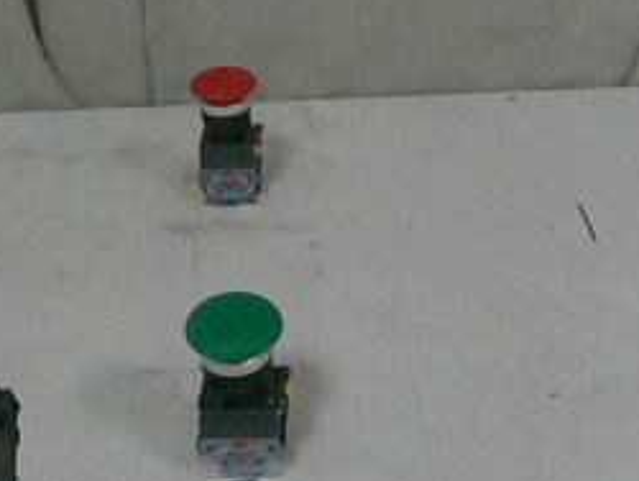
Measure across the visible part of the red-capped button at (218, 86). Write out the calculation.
Physical size ≈ 3.7 cm
Edges: (190, 86), (256, 86)
Size in the image = 256 − 190 = 66 px
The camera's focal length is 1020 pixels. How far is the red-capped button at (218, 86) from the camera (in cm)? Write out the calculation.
Depth = focal length × physical size ÷ size in the image = 1020 × 3.7 ÷ 66 = 57.2 cm
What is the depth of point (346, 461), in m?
0.432
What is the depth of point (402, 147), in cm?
65.5
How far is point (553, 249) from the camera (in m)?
0.557
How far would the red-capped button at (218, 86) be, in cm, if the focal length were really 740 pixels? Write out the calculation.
Depth = focal length × physical size ÷ size in the image = 740 × 3.7 ÷ 66 = 41.5 cm
